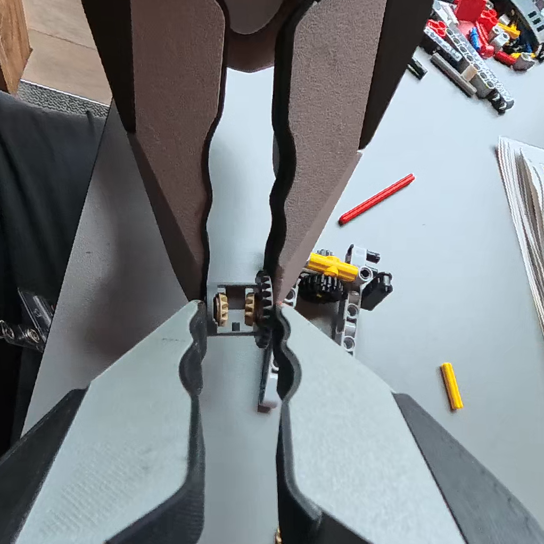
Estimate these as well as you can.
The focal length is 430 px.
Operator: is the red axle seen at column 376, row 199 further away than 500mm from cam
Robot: no
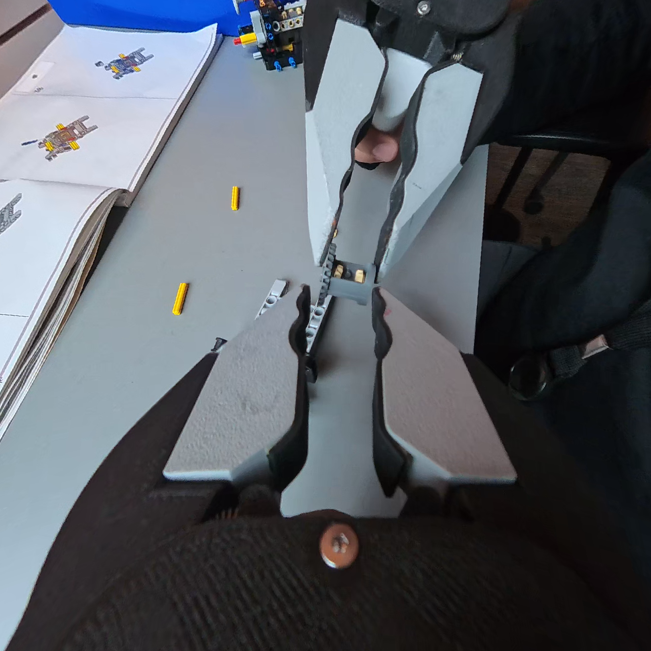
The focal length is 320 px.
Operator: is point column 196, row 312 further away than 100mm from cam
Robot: yes
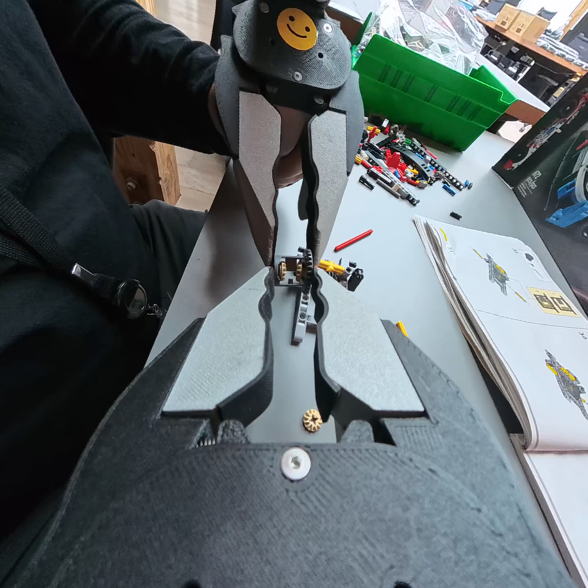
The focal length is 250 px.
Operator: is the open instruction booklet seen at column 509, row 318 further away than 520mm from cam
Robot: no
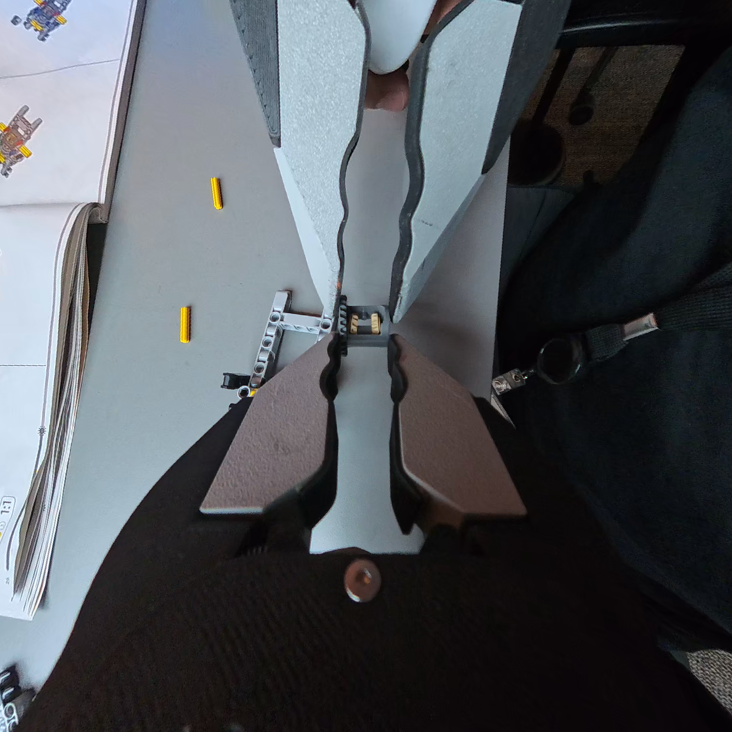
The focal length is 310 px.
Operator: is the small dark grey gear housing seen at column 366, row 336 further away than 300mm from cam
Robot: no
